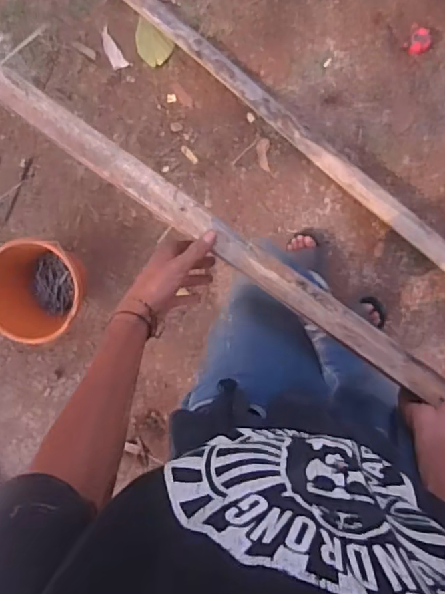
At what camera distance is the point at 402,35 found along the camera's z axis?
122.0 centimetres

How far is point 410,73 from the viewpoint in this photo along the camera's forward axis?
1238mm

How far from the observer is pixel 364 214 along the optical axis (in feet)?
4.358

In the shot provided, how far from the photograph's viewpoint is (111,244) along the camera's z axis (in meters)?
1.428

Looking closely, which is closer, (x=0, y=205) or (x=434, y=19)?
(x=434, y=19)

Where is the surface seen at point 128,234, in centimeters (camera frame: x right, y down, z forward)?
(-25.2, -17.9, 140.7)

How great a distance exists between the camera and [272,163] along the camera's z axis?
4.387ft

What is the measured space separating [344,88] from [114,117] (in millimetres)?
620

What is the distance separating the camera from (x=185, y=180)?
1.359 meters

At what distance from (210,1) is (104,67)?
1.103 ft

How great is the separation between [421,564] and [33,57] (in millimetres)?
1433

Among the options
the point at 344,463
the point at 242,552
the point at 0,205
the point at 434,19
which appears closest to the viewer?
the point at 242,552

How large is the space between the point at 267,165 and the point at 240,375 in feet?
2.661

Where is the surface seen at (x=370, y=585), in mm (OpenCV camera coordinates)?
(80, 148, 306)

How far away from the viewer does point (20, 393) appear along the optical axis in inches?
60.60

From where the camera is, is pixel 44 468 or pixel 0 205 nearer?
pixel 44 468

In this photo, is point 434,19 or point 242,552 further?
point 434,19

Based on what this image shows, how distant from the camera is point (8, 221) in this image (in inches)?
57.55

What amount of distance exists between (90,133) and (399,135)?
92.8cm

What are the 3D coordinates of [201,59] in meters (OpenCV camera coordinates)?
(-0.056, -0.617, 1.261)

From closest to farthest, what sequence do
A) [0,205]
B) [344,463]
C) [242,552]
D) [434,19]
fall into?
[242,552] → [344,463] → [434,19] → [0,205]

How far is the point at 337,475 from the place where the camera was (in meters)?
0.396

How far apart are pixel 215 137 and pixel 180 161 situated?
0.367 feet
